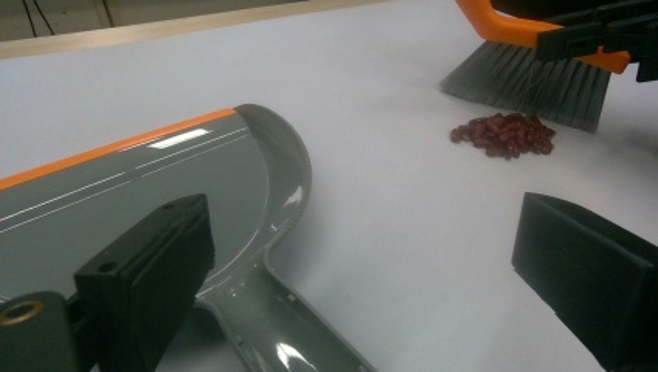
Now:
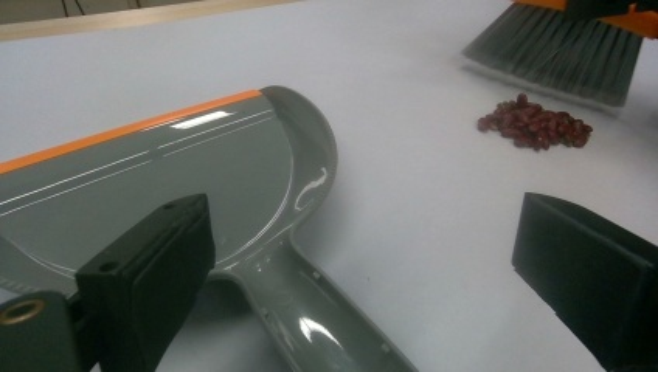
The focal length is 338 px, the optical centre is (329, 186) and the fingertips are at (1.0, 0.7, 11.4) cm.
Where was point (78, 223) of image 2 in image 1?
[49, 250]
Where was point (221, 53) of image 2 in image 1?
[196, 71]
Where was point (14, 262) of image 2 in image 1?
out of view
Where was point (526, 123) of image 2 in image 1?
[497, 133]
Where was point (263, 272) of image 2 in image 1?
[237, 296]
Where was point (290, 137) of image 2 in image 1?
[266, 155]
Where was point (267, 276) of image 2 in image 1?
[241, 301]
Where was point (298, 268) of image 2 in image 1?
[273, 292]
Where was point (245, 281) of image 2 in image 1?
[218, 308]
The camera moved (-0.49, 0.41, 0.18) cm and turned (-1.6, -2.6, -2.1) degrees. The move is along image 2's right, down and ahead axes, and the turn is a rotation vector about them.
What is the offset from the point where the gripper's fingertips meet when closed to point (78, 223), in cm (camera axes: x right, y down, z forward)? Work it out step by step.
In image 1: (49, 250)
Lens distortion: small
Without the rotation = (49, 250) rotated by (1.6, 2.6, 2.1) degrees = (73, 229)
Parallax in y = 229 - 223 = 6 px, too small to triangulate
Estimated depth ≈ 16.6 cm
Right of the camera ≈ -12.5 cm
Down from the camera ≈ 1.9 cm
Offset = (right, down, depth) - fingertips = (-12.5, 1.9, 16.6) - (1.0, 0.7, 11.4) = (-13.5, 1.2, 5.2) cm
Would closing now pinch that exact spot? no
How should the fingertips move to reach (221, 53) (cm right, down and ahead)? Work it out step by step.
In image 1: (196, 71)
Lens distortion: small
Without the rotation = (196, 71) rotated by (1.6, 2.6, 2.1) degrees = (217, 58)
Parallax in y = 58 - 53 = 5 px, too small to triangulate
Estimated depth ≈ 30.5 cm
Right of the camera = (x - centre x) * depth / focal length = (221 - 329) * 30.5 / 338 = -9.7 cm
Down from the camera = (y - centre y) * depth / focal length = (53 - 186) * 30.5 / 338 = -12.0 cm
Offset = (right, down, depth) - fingertips = (-9.7, -12.0, 30.5) - (1.0, 0.7, 11.4) = (-10.7, -12.7, 19.1) cm
Would closing now pinch that exact spot? no
